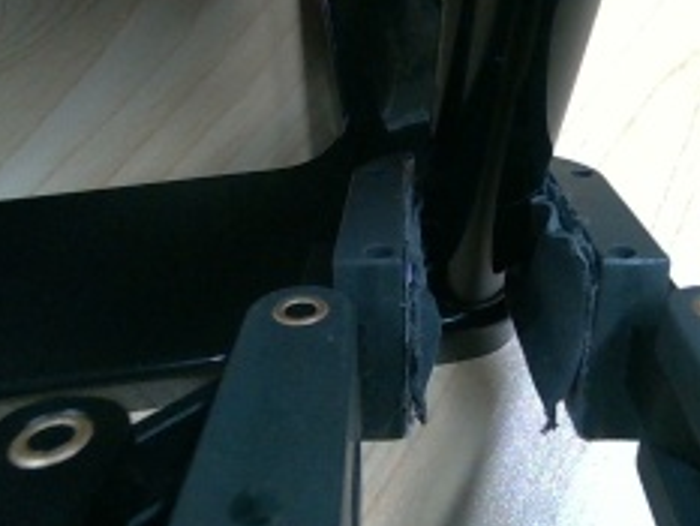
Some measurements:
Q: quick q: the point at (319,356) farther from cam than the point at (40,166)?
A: no
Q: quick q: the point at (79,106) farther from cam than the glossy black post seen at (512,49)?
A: yes
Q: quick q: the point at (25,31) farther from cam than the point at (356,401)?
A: yes
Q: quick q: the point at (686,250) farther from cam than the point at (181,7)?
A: no
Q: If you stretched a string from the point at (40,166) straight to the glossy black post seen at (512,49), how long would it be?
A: 111mm
